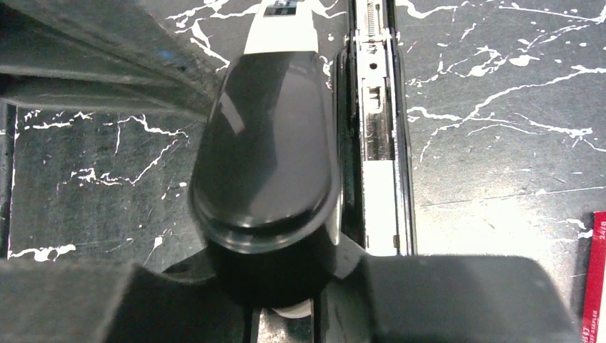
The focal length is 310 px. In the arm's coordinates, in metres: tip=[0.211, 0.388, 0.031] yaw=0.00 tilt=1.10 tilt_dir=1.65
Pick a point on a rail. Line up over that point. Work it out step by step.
Rail: at (376, 143)
Going straight down, the gripper lands at: (287, 211)
Offset right in the image ~ 0.042 m
Offset up in the image ~ 0.028 m
Image right, in the arm's axes = (cos(yaw), sin(yaw)) = (cos(0.00), sin(0.00)) = (1.000, 0.000)
Image up, in the arm's axes = (-sin(yaw), cos(yaw)) = (0.000, 1.000)
Move = offset right * image right + offset up * image up = 0.042 * (1.000, 0.000) + 0.028 * (0.000, 1.000) = (0.042, 0.028) m
Goal = tip + move = (0.211, 0.388) + (0.042, 0.028) = (0.253, 0.416) m
Distance to move = sqrt(0.042**2 + 0.028**2) = 0.050 m
Lined up to begin with (within 0.02 m)? 0.050 >= 0.02, so no
